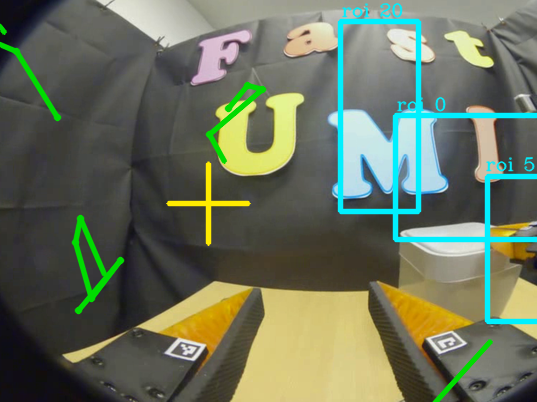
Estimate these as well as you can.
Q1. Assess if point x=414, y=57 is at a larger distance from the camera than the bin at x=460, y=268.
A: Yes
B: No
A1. A

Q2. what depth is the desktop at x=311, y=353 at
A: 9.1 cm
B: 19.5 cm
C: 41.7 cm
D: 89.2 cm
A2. C

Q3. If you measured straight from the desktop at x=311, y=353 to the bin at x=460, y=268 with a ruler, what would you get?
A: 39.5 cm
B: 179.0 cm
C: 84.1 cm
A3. A

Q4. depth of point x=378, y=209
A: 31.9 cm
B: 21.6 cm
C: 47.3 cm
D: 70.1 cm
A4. D

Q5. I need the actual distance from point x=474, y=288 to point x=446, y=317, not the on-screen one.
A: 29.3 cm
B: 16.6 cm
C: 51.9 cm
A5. A

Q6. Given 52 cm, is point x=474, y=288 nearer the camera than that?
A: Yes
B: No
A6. A

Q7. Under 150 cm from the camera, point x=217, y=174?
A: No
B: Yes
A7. B

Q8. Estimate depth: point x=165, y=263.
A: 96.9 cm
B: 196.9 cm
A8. A

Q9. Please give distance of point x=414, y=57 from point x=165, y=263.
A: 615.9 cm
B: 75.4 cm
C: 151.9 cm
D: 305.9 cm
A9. C

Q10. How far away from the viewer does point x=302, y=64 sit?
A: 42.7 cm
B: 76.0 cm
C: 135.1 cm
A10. B

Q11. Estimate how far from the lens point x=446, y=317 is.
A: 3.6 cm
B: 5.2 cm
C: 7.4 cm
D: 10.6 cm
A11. C

